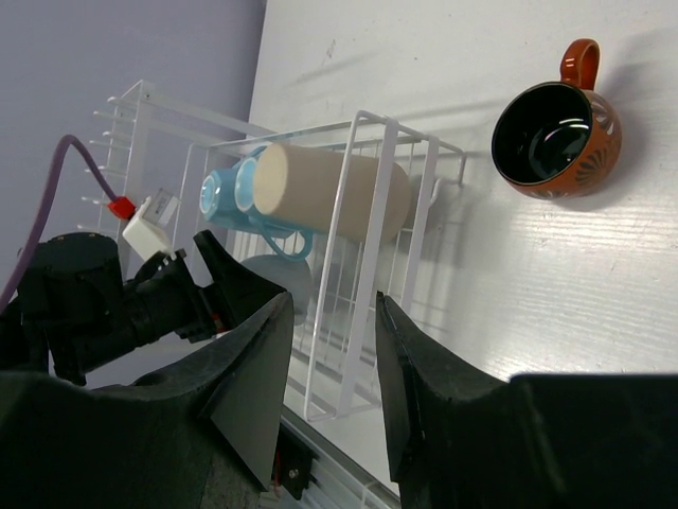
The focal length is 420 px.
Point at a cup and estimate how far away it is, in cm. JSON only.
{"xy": [556, 138], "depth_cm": 32.0}
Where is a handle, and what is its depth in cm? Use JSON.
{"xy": [580, 60], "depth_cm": 27.7}
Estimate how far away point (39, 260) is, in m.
0.31
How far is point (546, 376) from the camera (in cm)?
3.4
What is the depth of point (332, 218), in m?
0.36
